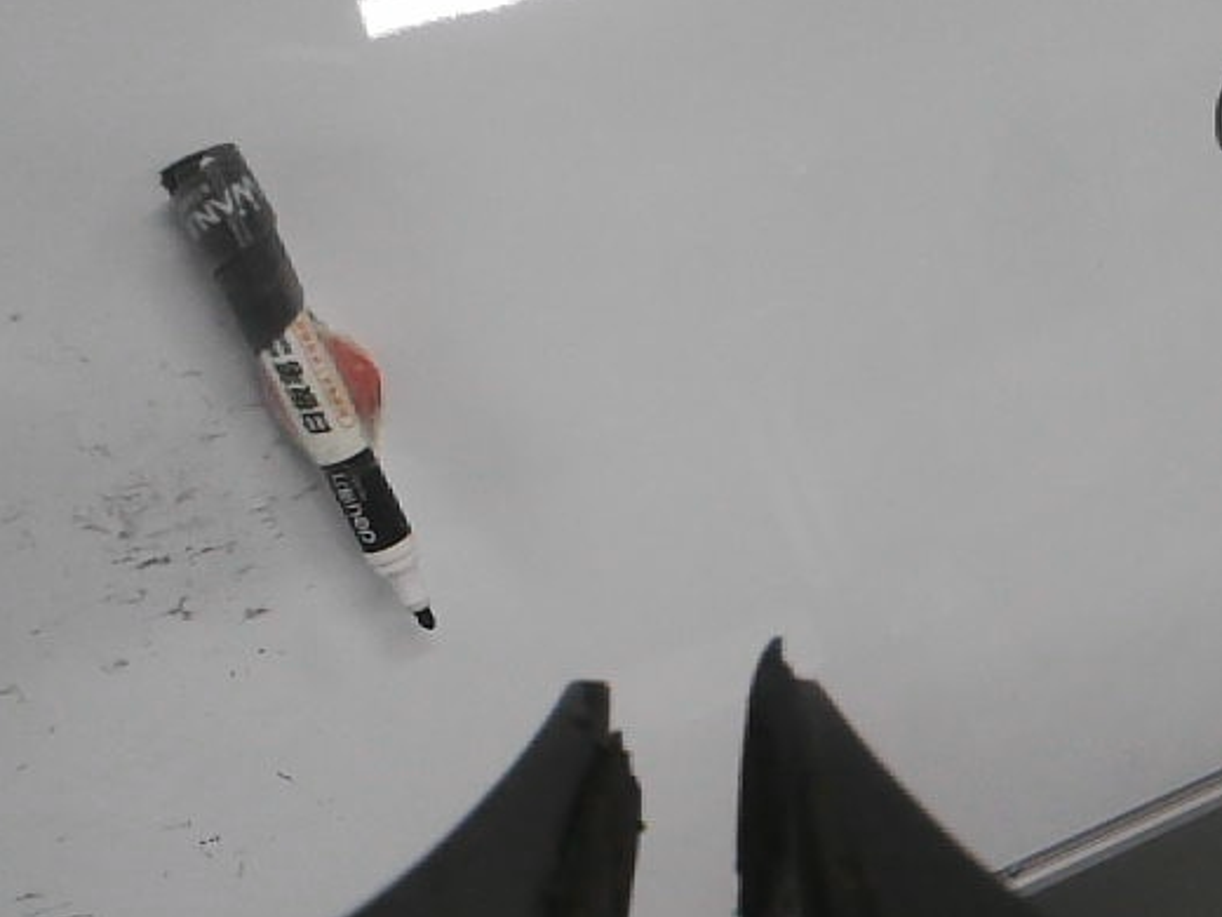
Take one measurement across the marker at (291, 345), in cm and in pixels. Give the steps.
Physical size: about 14.1 cm
Edges: (197, 152), (429, 629)
Size in the image = sqrt((429 - 197)^2 + (629 - 152)^2) = 530 px
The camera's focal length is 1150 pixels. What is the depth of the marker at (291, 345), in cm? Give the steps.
Depth = focal length * physical size / size in the image = 1150 * 14.1 / 530 = 30.6 cm
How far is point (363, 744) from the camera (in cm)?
36.4
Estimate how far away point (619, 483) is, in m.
0.361
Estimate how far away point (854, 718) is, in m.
0.415
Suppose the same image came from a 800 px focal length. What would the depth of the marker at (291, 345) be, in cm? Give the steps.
Depth = focal length * physical size / size in the image = 800 * 14.1 / 530 = 21.3 cm
